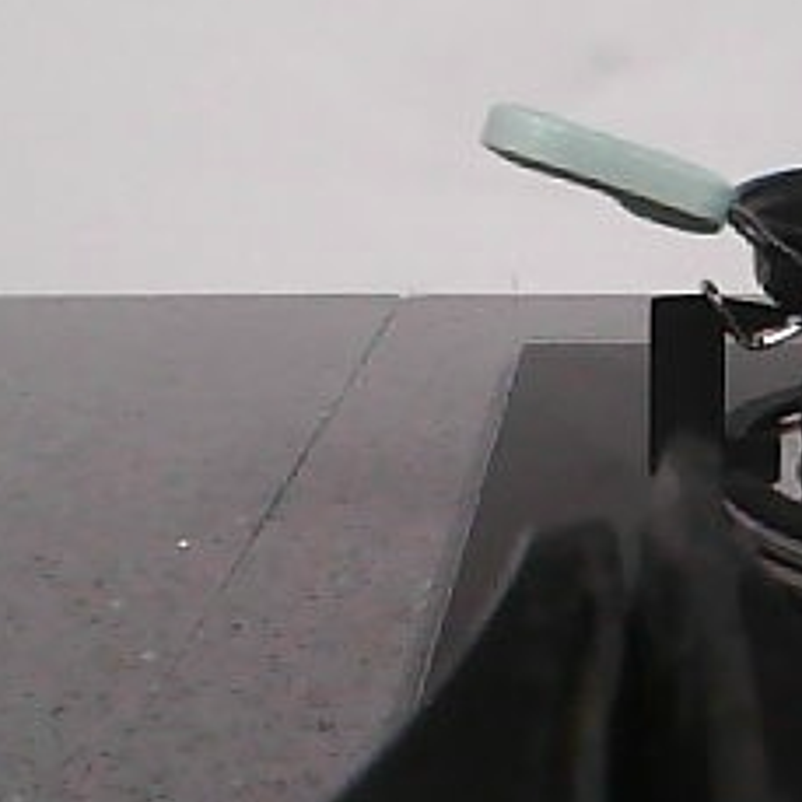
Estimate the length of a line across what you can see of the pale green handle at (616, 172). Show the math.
Actual size ≈ 6.3 cm
Opposite edges: (485, 129), (731, 211)
Size in the image = √((731 − 485)² + (211 − 129)²) = 259 px
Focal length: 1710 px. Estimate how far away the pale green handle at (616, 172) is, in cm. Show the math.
Depth = focal length × actual size ÷ size in the image = 1710 × 6.3 ÷ 259 = 41.6 cm
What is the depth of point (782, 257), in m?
0.433
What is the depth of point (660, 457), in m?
0.456
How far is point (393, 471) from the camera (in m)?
0.535
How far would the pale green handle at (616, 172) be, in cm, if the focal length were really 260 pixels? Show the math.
Depth = focal length × actual size ÷ size in the image = 260 × 6.3 ÷ 259 = 6.3 cm
